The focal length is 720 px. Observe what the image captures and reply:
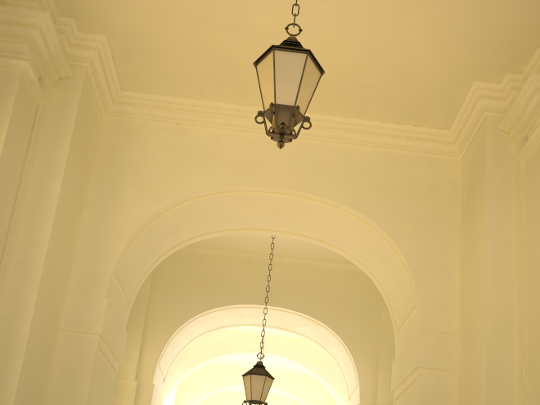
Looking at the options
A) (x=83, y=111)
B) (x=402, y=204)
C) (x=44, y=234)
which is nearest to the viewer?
(x=44, y=234)

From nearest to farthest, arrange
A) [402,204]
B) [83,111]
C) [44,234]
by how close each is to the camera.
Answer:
[44,234] → [83,111] → [402,204]

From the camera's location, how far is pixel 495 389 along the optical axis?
22.3ft

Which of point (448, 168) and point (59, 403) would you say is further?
point (448, 168)

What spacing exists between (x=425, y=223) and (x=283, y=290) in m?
4.79

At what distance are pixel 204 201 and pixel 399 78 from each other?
2750mm

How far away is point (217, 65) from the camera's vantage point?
8.45 metres

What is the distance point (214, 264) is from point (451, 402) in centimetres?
633

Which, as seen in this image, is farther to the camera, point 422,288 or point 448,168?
point 448,168

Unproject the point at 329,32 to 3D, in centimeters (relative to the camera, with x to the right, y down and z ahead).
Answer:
(62, -174, 774)

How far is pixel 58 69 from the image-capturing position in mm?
7973

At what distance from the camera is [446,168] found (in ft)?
29.6

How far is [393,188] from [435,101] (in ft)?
3.73

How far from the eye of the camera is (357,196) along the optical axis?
28.9 ft

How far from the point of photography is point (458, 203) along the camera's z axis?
28.9 feet

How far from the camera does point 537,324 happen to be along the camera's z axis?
21.6 ft

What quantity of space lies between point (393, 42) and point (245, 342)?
452 inches

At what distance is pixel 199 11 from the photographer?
7.69m

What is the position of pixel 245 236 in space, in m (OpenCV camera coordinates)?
(-0.42, 0.60, 12.60)

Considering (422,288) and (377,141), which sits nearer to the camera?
(422,288)

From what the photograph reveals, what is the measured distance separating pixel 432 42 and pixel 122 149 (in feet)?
12.6

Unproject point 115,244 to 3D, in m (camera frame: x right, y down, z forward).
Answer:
(-1.78, 0.49, 8.41)

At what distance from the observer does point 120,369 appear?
39.8ft
